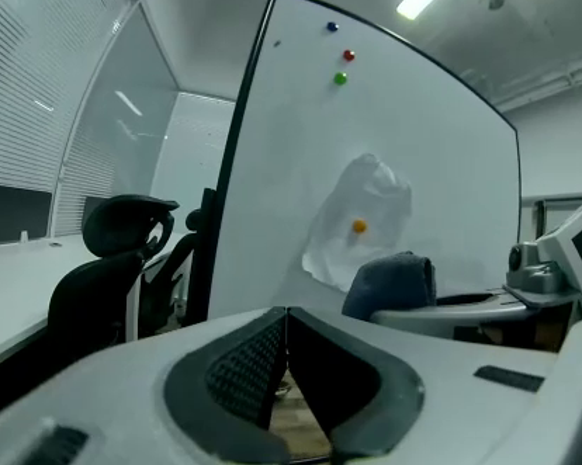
I want to know how far the spot at pixel column 152, row 55 is from the camera. Roughly 1.18 metres from the viewpoint.
What's the distance from my viewpoint to the spot at pixel column 281, row 292? Around 0.40 metres.
Distance from camera to the spot at pixel column 118, row 142: does it exceed 0.62 metres? Yes
Okay, how far behind the spot at pixel column 416, row 287 does the spot at pixel column 186, row 198 sit? That's about 1.96 metres.
Looking at this photo, what's the depth of the spot at pixel column 166, row 89? Maybe 1.65 metres.
Estimate the camera's range to the spot at pixel column 193, row 73. Roughly 1.89 metres from the viewpoint.
